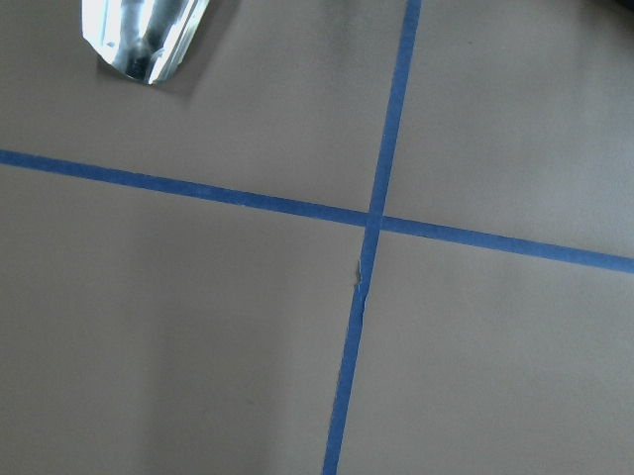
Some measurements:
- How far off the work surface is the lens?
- 32.0 cm
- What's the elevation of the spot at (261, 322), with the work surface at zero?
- 0.0 cm
